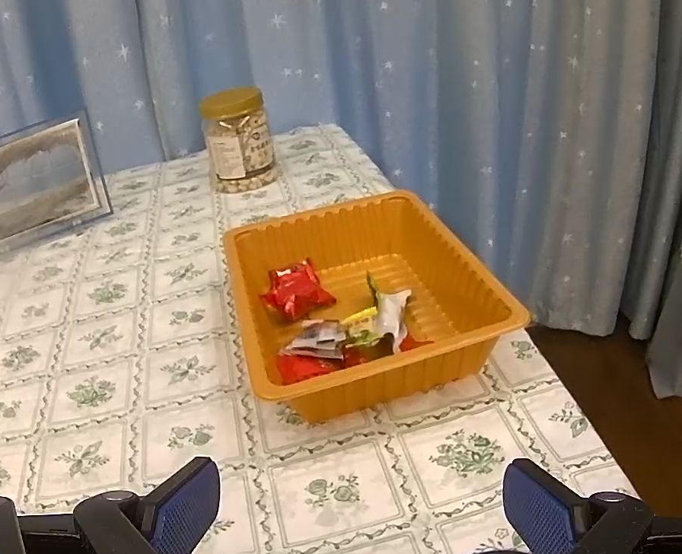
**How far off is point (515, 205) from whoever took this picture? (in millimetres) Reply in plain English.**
The range from the camera to point (515, 205) is 1393 millimetres.

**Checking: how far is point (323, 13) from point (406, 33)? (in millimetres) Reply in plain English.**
From point (323, 13) to point (406, 33) it is 206 millimetres.

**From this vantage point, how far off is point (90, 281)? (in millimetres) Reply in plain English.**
The camera's distance to point (90, 281) comes out to 680 millimetres.

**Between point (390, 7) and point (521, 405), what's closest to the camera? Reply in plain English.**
Of the two, point (390, 7) and point (521, 405), the one nearest the camera is point (521, 405).

